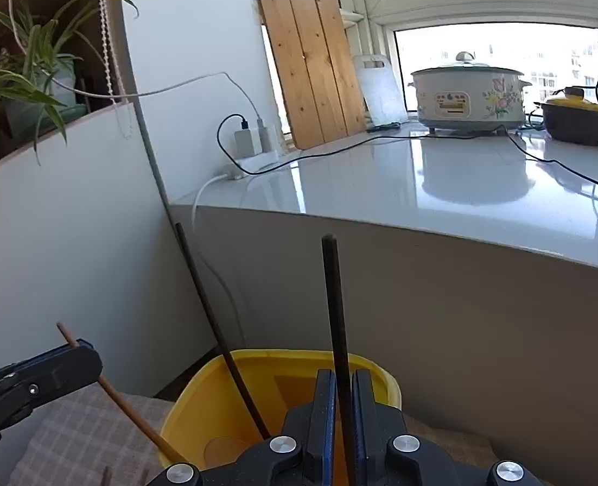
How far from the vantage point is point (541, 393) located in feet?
0.648

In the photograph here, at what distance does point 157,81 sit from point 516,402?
65.9 cm

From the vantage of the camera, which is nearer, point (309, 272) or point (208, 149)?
point (309, 272)

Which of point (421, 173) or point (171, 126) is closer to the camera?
point (421, 173)

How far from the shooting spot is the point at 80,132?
42.7cm

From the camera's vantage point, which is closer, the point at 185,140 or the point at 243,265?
the point at 243,265

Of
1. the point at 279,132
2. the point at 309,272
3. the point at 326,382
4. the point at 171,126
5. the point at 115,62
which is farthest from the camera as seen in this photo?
the point at 279,132

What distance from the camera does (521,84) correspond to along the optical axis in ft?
1.736

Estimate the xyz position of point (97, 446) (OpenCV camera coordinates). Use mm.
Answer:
(-273, 244, 317)

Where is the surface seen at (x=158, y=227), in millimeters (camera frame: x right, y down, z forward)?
(-248, -34, 554)

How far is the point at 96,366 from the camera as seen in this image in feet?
0.410

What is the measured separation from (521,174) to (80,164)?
612 millimetres

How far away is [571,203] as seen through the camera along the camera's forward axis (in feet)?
0.763

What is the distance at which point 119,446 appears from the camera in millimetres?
314

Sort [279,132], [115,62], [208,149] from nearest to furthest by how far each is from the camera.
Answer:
1. [115,62]
2. [208,149]
3. [279,132]

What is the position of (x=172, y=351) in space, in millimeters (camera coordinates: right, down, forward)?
(-253, 200, 598)

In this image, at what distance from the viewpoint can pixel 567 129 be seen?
487 mm

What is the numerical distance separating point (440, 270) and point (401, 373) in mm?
134

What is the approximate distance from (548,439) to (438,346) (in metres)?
0.146

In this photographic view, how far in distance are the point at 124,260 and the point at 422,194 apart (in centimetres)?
47.2

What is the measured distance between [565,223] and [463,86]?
0.463 m

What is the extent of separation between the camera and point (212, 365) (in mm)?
223

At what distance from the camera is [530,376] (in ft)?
0.661
